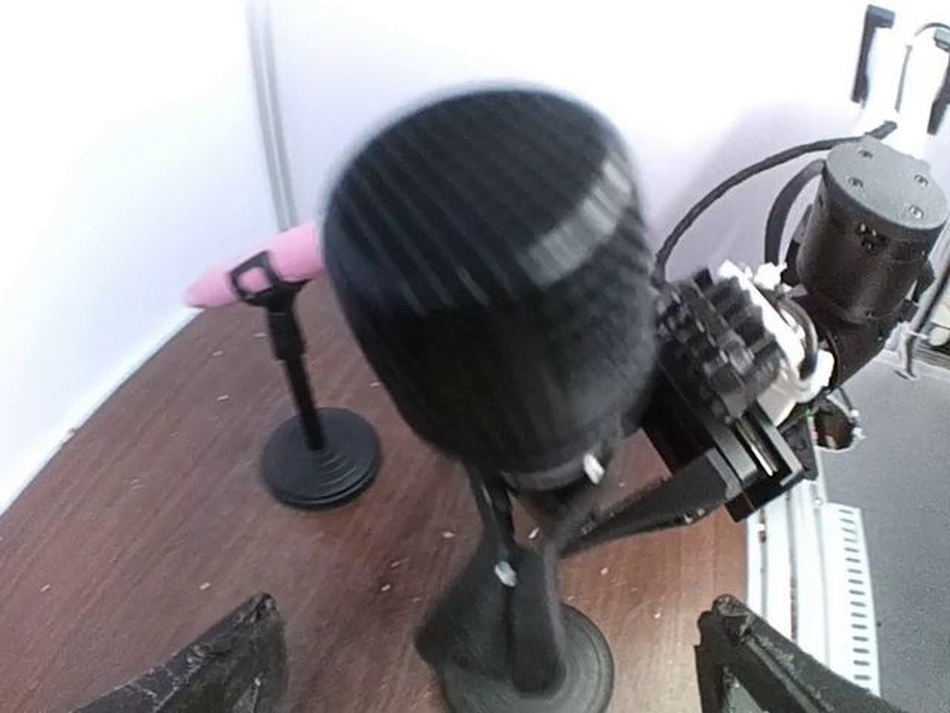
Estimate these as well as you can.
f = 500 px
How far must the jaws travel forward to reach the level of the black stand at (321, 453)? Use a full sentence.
The forward offset of the black stand at (321, 453) from the gripper's fingertips along the tool axis is 0.287 metres.

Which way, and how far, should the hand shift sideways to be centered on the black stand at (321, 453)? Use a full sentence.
The off-center distance of the black stand at (321, 453) from the gripper centerline is 0.150 metres left.

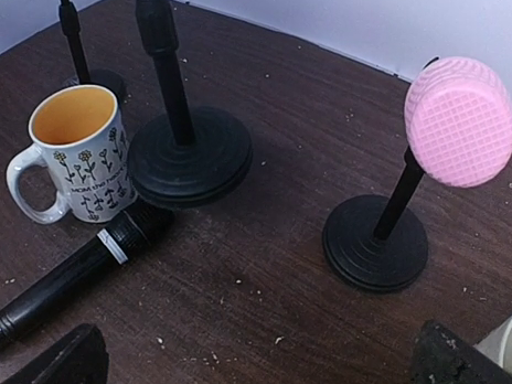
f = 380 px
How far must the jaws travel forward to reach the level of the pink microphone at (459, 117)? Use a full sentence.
The forward offset of the pink microphone at (459, 117) from the gripper's fingertips along the tool axis is 0.037 metres.

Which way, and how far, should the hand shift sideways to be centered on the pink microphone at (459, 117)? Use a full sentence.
The off-center distance of the pink microphone at (459, 117) from the gripper centerline is 0.062 metres right.

